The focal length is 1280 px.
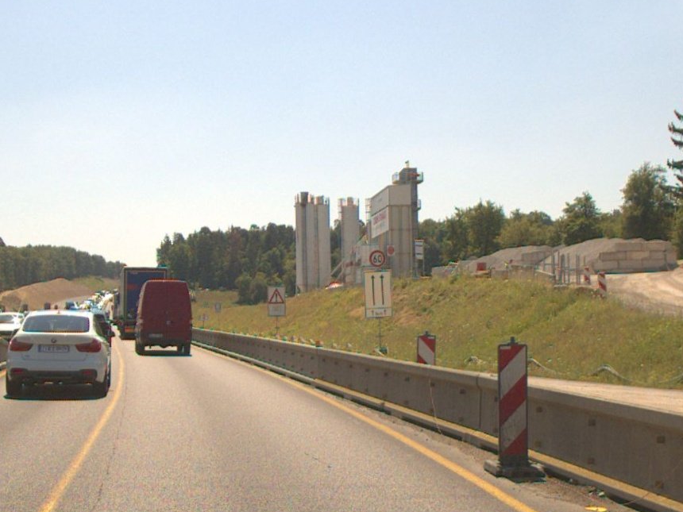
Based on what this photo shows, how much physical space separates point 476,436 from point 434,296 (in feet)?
183

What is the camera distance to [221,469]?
12.5 meters

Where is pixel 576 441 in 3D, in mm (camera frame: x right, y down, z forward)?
(2202, 1661, 12134)

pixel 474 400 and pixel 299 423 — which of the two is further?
pixel 299 423

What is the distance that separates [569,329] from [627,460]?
3639 centimetres

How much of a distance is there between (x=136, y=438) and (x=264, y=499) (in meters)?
5.27

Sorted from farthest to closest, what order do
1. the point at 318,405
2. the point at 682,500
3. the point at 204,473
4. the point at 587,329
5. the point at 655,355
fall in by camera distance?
1. the point at 587,329
2. the point at 655,355
3. the point at 318,405
4. the point at 204,473
5. the point at 682,500

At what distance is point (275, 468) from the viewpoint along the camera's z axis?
1263cm

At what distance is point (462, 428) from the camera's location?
1576 cm

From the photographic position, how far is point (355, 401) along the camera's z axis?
22.2m

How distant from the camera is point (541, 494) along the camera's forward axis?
10953 mm

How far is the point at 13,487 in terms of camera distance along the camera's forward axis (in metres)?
10.9

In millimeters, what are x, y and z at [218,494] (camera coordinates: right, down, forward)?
(-1042, 1924, 10734)

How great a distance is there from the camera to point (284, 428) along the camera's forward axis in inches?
667

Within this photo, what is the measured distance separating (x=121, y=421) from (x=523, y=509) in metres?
8.98

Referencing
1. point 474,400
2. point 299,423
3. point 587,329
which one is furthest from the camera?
point 587,329

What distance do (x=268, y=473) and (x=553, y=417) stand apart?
9.49ft

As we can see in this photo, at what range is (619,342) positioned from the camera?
133 feet

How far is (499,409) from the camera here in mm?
14545

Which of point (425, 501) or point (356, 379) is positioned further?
point (356, 379)

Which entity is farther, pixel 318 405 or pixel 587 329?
pixel 587 329

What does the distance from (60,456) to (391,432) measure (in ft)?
15.4

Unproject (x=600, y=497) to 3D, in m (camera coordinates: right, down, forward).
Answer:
(2.13, 1.90, 10.70)
